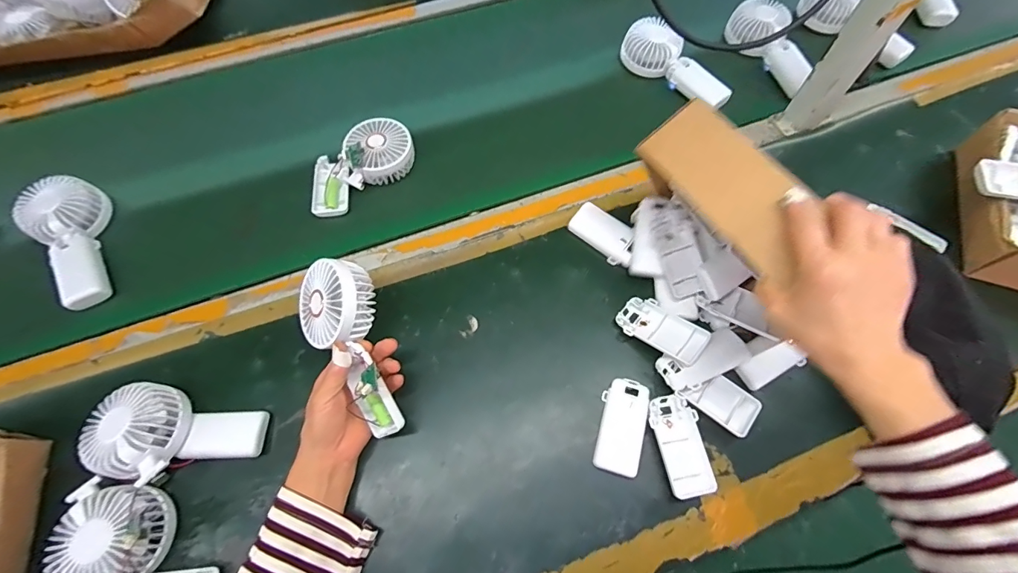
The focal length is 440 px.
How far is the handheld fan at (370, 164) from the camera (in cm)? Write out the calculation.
Edge pixels: (311, 203), (412, 140)
True span ≈ 15.8 cm
Span in the image = √((412 - 311)² + (203 - 140)²) = 119 px
Depth = focal length · true span / span in the image = 440 · 15.8 / 119 = 58.4 cm
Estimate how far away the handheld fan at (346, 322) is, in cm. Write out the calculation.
Edge pixels: (331, 257), (373, 436)
True span ≈ 17.4 cm
Span in the image = √((373 - 331)² + (436 - 257)²) = 184 px
Depth = focal length · true span / span in the image = 440 · 17.4 / 184 = 41.6 cm
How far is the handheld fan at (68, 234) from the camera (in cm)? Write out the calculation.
Edge pixels: (69, 175), (69, 310)
True span ≈ 16.2 cm
Span in the image = 310 - 175 = 135 px
Depth = focal length · true span / span in the image = 440 · 16.2 / 135 = 52.8 cm
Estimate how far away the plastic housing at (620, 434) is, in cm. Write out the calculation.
Edge pixels: (628, 379), (615, 474)
True span ≈ 9.8 cm
Span in the image = √((628 - 615)² + (474 - 379)²) = 96 px
Depth = focal length · true span / span in the image = 440 · 9.8 / 96 = 44.9 cm
